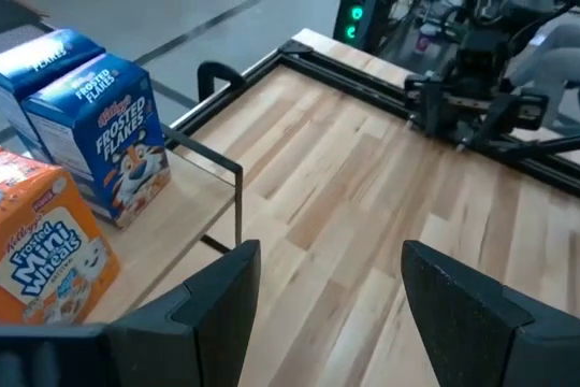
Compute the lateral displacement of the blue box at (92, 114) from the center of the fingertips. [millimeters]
Left 147 millimeters.
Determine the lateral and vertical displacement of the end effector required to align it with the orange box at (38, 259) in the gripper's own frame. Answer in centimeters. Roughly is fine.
Left 16 centimeters, down 4 centimeters.
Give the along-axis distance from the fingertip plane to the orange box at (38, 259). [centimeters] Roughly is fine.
7 centimeters.
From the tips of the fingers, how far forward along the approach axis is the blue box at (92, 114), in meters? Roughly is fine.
0.13 meters.
